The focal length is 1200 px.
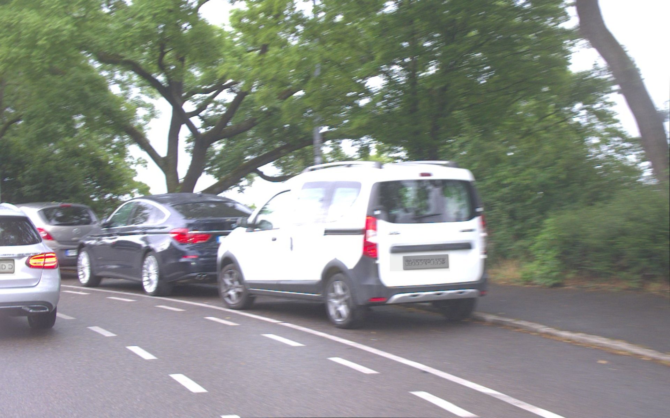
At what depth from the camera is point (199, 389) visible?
9.48 metres

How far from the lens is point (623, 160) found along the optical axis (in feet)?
63.0

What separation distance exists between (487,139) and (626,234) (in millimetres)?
4262

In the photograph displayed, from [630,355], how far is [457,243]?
2.62 metres

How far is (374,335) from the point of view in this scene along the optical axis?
12.8 metres

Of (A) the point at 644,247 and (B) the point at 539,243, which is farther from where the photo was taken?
(B) the point at 539,243

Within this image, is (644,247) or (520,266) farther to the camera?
(520,266)

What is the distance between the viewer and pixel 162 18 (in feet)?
78.4

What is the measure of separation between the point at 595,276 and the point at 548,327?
3068mm

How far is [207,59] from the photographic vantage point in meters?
28.0

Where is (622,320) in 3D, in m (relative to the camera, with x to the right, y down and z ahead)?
(3.13, 1.24, 12.92)

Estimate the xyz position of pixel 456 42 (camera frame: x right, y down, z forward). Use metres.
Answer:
(2.14, -2.79, 20.65)

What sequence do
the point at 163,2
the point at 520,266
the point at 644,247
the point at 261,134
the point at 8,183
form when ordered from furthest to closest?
the point at 261,134, the point at 8,183, the point at 163,2, the point at 520,266, the point at 644,247

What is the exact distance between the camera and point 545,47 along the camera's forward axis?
74.4 feet

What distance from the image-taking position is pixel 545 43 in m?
22.9

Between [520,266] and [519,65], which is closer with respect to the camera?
[520,266]

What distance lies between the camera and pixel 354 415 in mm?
8280

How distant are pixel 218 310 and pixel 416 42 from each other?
6852 mm

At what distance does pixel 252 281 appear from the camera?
49.8 ft

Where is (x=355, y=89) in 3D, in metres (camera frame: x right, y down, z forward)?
(0.40, -2.05, 21.38)

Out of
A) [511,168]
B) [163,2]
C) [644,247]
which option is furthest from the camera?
[163,2]

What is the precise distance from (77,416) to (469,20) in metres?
11.8

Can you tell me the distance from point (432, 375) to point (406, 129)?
10.7 metres
